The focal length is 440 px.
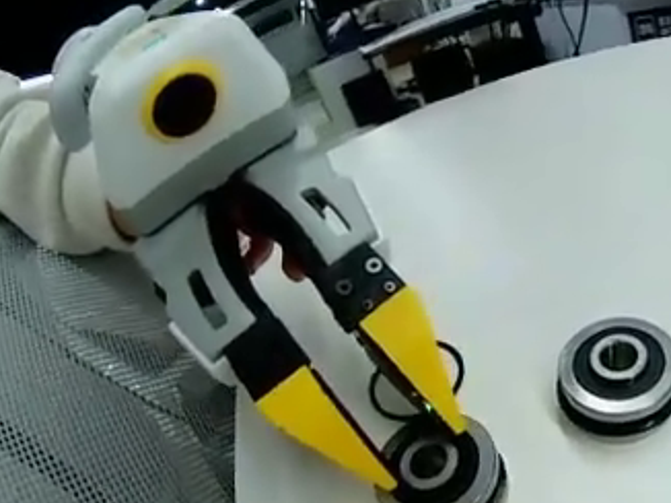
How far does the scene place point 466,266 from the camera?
22.7 centimetres

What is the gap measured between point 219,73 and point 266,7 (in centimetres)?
544.4

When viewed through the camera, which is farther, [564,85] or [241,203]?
[564,85]

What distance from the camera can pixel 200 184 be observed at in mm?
147

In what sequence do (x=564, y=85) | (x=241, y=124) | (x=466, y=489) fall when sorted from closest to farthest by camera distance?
(x=466, y=489) → (x=241, y=124) → (x=564, y=85)

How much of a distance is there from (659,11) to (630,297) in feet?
7.222

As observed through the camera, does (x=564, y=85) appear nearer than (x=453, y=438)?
No

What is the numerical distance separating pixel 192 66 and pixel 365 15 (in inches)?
156.28

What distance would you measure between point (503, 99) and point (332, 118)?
11.592 ft

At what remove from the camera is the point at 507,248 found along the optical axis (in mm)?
222

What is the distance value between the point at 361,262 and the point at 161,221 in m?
0.074

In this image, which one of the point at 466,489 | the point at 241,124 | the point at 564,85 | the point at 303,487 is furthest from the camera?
the point at 564,85

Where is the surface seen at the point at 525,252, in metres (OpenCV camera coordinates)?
(0.098, -0.001, 0.212)

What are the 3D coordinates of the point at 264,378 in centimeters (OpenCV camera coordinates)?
(-2.4, 3.8, 13.2)

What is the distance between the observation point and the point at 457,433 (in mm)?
122

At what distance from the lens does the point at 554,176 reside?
264 mm

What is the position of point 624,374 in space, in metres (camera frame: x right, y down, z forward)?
(0.086, 0.036, 0.106)

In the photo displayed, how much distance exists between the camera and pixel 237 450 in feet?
0.654

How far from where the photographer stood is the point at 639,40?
153.9cm

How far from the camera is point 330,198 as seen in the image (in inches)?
6.26

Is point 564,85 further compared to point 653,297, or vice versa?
point 564,85

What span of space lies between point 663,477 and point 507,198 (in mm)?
206

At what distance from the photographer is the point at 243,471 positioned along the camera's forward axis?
0.609 ft
